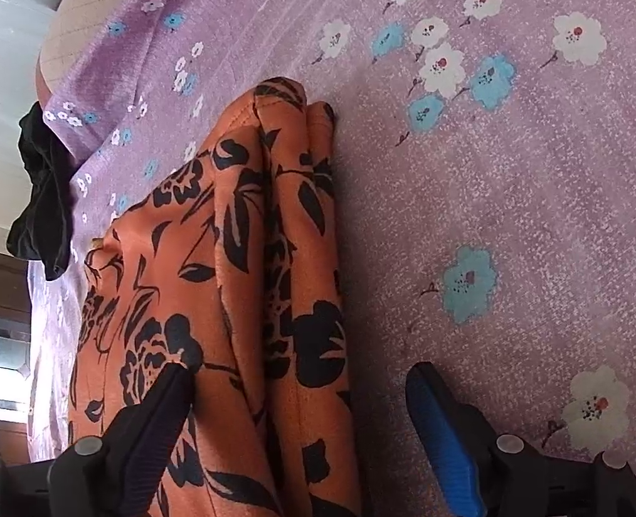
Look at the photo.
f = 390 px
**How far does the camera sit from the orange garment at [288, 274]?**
133 millimetres

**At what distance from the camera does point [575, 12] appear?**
96 millimetres

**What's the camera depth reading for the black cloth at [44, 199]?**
558 millimetres

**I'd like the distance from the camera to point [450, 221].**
124 millimetres

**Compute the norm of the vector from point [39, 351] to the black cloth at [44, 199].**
319 millimetres

